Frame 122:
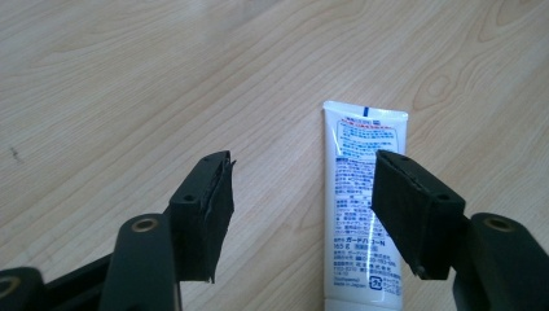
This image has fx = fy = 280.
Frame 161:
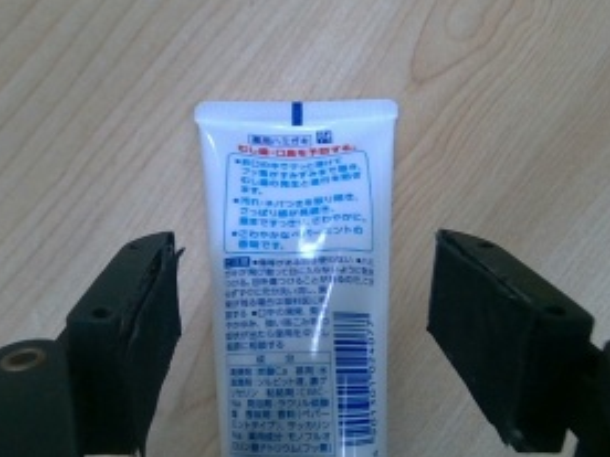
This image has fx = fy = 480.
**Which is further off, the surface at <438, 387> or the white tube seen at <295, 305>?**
the surface at <438, 387>

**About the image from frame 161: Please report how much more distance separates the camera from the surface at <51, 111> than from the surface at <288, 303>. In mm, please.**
25 mm

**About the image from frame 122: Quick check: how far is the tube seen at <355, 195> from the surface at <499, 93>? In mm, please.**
160 mm

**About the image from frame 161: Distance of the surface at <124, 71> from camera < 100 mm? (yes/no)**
no

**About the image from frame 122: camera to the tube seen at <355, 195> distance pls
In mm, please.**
161 mm

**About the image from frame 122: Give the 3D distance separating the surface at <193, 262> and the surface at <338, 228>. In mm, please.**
100 mm

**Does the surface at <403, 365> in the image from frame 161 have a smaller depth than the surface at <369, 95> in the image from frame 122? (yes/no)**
yes

